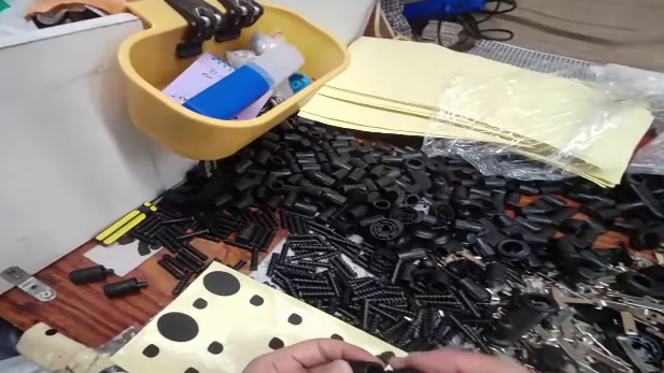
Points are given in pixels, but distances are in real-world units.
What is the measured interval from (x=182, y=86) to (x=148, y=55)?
0.119 feet

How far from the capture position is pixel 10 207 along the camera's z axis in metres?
0.23

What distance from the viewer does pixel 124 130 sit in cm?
28.7

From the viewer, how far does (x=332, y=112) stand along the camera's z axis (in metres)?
0.57

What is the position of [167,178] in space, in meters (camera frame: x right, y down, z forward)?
(-0.205, -0.013, 0.398)

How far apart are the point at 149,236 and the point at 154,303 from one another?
10.1 centimetres

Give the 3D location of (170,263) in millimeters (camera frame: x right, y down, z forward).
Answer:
(-172, 108, 330)

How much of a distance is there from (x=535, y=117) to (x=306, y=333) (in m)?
0.49

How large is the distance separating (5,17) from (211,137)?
0.59 metres

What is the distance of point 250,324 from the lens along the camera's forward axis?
0.29 meters

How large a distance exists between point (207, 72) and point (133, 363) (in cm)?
33.2

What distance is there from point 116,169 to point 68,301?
0.18m

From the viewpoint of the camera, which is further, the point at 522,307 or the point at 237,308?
the point at 522,307

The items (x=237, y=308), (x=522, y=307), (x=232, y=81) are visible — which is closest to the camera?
(x=232, y=81)

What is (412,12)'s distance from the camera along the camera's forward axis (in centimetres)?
73.5

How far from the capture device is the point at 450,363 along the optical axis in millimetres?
171

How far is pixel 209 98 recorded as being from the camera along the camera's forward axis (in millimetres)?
232

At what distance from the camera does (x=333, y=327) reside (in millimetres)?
298

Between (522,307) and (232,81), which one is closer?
(232,81)

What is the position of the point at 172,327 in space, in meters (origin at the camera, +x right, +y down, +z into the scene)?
(-0.142, 0.168, 0.271)

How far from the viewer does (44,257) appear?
0.28 metres

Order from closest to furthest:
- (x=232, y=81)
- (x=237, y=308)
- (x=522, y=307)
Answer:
(x=232, y=81) < (x=237, y=308) < (x=522, y=307)
